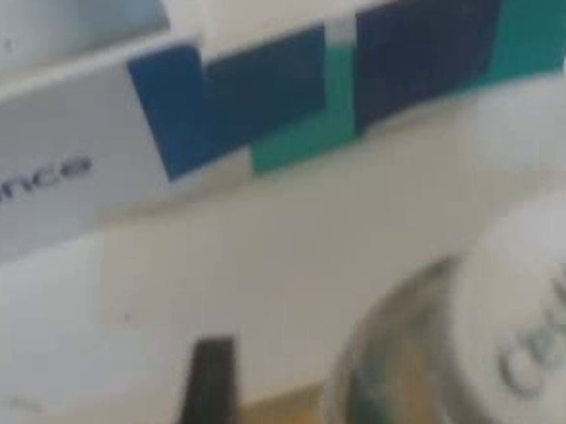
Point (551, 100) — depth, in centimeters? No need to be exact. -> It's 34 centimeters away.
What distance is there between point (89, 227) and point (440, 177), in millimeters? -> That's roughly 100 millimeters.
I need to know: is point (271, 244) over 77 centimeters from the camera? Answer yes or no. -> No
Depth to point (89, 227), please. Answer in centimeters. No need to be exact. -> 32 centimeters.
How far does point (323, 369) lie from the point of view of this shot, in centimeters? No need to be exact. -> The camera is 31 centimeters from point (323, 369).
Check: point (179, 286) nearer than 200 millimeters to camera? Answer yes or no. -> No
